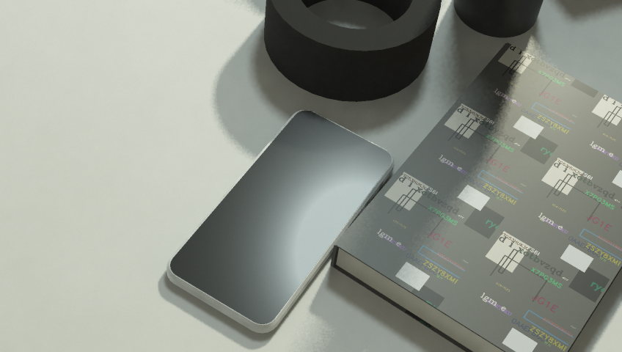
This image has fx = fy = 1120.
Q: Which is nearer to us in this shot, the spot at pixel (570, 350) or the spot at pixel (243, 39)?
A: the spot at pixel (570, 350)
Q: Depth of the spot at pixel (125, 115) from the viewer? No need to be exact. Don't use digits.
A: seven hundred three millimetres
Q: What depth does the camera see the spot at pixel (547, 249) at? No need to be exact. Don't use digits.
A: six hundred forty millimetres
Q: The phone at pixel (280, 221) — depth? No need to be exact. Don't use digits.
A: six hundred fifty-four millimetres
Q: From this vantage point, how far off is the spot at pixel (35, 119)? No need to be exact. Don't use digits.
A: six hundred ninety-five millimetres
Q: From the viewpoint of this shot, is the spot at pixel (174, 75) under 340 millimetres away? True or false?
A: false
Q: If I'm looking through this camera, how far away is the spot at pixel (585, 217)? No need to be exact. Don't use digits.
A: six hundred fifty-six millimetres
